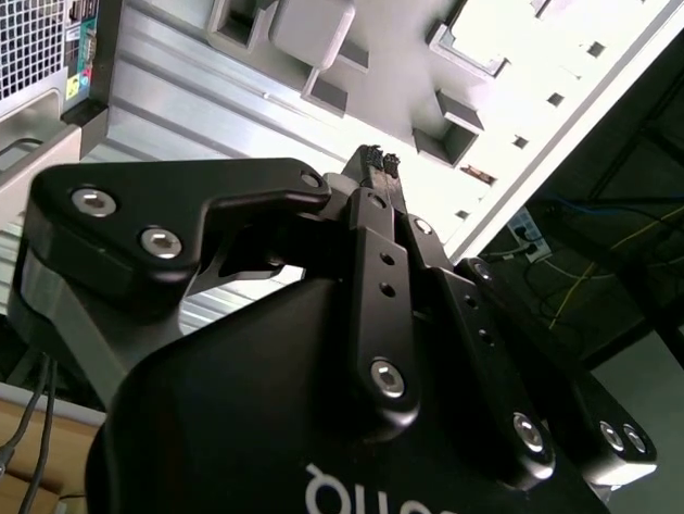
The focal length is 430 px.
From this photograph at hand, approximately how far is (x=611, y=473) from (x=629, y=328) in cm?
186.5

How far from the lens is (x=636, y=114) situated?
1.122 m

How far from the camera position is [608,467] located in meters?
0.088

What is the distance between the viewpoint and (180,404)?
0.058 meters

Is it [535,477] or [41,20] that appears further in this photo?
[41,20]

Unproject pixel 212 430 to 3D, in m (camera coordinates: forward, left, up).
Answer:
(0.058, 0.017, -0.023)

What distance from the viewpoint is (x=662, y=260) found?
1.416m

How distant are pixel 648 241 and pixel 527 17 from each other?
139.6 centimetres

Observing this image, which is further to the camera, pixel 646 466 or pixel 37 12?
pixel 37 12

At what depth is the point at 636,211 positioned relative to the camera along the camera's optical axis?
126.9cm

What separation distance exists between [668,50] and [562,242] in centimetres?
57.4

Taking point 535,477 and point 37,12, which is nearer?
point 535,477

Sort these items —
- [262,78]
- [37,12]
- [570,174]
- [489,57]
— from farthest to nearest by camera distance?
[570,174]
[262,78]
[489,57]
[37,12]

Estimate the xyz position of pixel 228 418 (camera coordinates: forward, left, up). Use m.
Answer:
(0.060, 0.016, -0.023)

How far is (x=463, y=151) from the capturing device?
312 mm

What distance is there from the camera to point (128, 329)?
0.237ft

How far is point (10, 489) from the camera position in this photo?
40.43 inches

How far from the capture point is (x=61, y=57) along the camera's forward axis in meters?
0.266

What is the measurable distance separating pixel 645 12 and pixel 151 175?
1.148ft

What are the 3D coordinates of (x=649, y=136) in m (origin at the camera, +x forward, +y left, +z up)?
(1.143, -0.822, 0.322)

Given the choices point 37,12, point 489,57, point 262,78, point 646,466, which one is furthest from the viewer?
point 262,78

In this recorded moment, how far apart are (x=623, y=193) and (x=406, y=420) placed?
146.5cm

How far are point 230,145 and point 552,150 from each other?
0.268 m
